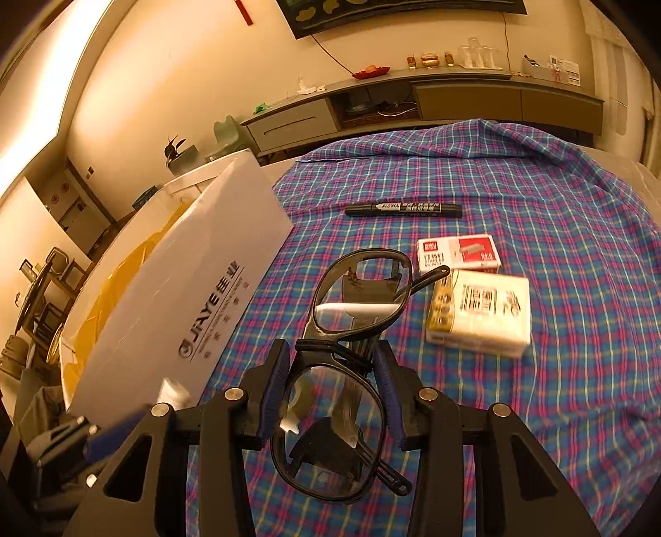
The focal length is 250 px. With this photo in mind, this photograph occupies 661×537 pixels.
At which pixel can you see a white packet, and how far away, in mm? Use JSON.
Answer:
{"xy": [481, 314], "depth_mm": 146}

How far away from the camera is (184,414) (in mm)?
67

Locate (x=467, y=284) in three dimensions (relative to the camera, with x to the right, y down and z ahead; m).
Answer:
(0.098, 0.003, 0.164)

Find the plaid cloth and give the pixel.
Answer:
(558, 248)

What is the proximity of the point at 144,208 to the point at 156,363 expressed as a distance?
11.16 inches

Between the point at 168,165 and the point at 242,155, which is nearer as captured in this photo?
the point at 242,155

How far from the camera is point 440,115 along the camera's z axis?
102.9 centimetres

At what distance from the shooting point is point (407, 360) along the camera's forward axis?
6.68 inches

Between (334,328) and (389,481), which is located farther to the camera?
(334,328)

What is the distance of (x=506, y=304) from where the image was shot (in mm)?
142

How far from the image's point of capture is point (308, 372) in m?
0.111

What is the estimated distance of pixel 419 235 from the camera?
241 millimetres

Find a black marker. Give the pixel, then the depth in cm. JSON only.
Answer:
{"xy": [403, 209], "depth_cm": 25.9}

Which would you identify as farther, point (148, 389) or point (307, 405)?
point (148, 389)

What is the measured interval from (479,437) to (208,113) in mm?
2470

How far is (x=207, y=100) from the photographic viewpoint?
1.571 m

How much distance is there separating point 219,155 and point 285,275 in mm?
1898

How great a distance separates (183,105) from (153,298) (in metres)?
2.478

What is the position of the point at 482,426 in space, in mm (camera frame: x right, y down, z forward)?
(49, 48, 62)

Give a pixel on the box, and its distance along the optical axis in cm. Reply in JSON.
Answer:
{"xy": [182, 298], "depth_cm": 18.8}

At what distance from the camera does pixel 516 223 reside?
204 mm
